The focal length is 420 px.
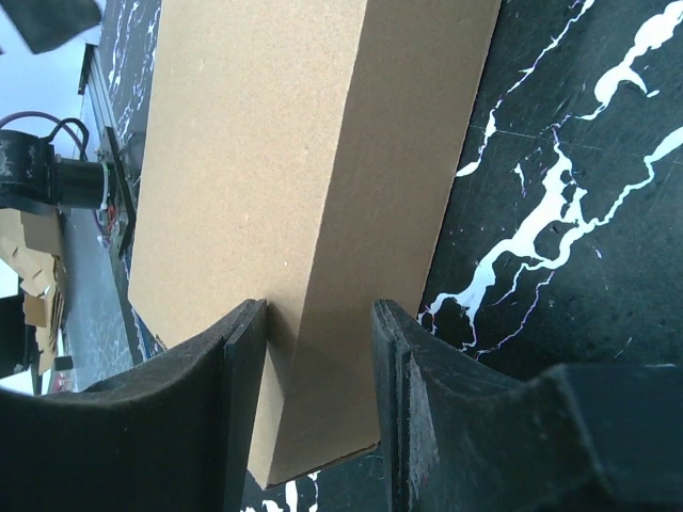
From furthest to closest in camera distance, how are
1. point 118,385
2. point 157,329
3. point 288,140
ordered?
point 157,329
point 288,140
point 118,385

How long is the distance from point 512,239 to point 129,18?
1.910 ft

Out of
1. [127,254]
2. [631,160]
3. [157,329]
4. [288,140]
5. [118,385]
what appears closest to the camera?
[118,385]

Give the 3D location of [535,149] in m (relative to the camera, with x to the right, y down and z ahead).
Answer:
(0.064, -0.037, 0.139)

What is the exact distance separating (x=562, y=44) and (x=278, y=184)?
10.3cm

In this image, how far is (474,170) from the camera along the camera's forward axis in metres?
0.16

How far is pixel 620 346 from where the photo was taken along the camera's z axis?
11.9cm

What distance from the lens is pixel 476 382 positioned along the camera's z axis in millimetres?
71

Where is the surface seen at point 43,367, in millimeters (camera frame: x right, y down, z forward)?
(-697, 251, 967)

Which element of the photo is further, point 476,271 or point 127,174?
point 127,174

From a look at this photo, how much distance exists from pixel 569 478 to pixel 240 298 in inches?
5.69

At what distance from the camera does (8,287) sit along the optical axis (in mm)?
1568

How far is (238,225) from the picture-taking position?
167 millimetres

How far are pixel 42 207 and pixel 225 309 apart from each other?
0.45m

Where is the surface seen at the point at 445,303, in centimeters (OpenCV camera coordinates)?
(4.0, 1.7, 16.4)

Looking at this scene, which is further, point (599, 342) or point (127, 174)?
point (127, 174)

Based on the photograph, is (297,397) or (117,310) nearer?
(297,397)

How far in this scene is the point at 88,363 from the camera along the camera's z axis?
69.4 cm

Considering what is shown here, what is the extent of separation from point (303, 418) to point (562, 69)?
0.15 meters

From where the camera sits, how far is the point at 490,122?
0.15 m

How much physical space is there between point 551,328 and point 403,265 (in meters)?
0.05

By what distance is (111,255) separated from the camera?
57.0 centimetres

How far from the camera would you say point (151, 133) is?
0.25m
